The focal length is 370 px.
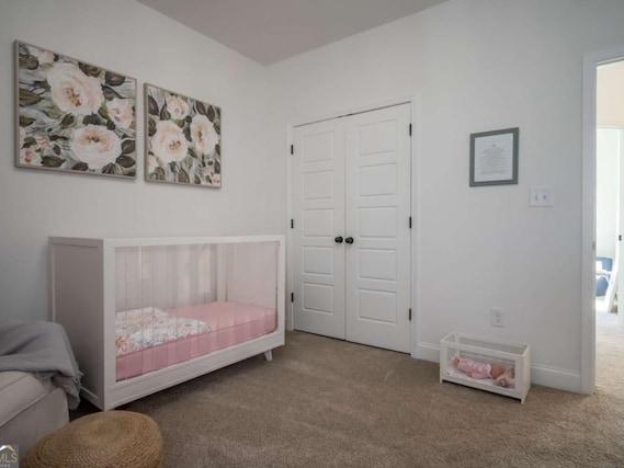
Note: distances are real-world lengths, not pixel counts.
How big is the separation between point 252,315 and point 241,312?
0.29 ft

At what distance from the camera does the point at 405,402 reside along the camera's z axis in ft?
6.52

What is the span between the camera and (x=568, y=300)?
7.21ft

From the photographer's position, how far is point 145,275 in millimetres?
1831

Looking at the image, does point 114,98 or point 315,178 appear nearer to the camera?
point 114,98

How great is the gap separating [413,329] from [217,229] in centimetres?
173

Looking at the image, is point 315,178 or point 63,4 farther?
point 315,178

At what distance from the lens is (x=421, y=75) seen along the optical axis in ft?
8.79

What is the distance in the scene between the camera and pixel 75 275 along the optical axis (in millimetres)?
1804

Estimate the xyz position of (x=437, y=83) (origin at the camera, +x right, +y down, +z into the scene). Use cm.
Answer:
(88, -106, 261)

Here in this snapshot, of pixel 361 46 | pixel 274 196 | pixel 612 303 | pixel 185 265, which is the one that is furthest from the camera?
pixel 612 303

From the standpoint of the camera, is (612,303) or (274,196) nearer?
(274,196)

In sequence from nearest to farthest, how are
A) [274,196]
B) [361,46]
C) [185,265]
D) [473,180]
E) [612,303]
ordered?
[185,265], [473,180], [361,46], [274,196], [612,303]

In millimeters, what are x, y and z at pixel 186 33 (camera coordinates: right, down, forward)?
(-956, -1530, 2759)

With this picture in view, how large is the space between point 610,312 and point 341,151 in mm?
3488

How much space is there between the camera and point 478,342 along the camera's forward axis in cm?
246

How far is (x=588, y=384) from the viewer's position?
6.97 feet

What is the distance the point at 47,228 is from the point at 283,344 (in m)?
1.69

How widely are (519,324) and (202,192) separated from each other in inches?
95.4

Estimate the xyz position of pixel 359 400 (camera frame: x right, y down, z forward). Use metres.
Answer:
(0.25, 0.90, 1.99)

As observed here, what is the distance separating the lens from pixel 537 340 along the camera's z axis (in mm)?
2291

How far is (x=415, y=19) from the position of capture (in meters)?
2.68

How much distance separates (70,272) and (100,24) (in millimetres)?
1550
